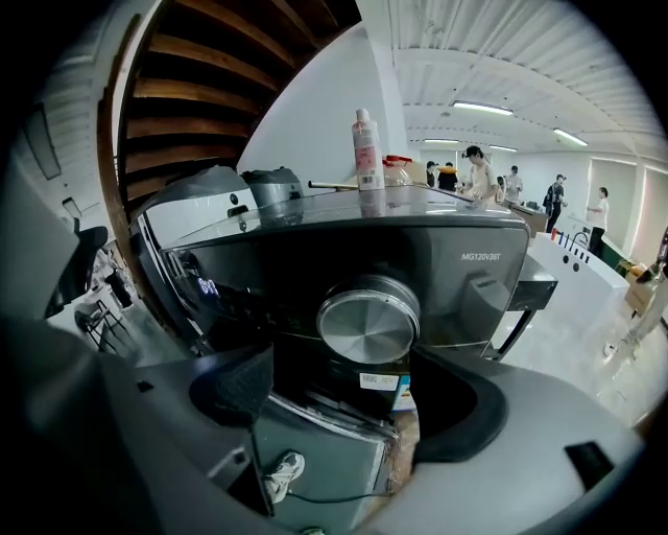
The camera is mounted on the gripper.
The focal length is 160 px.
Seen from the camera, the round brushed-metal dial seen at (367, 319) lies at a depth of 8.5cm.
The distance between the lens and point (325, 154) is 128.1cm.
From the camera's viewpoint, the closer of point (219, 203) and point (220, 261) is point (220, 261).
Point (234, 291) is at a depth of 13.7cm.
In the real scene, point (219, 203) and the round brushed-metal dial seen at (367, 319) are separated by 74.3cm, point to point.
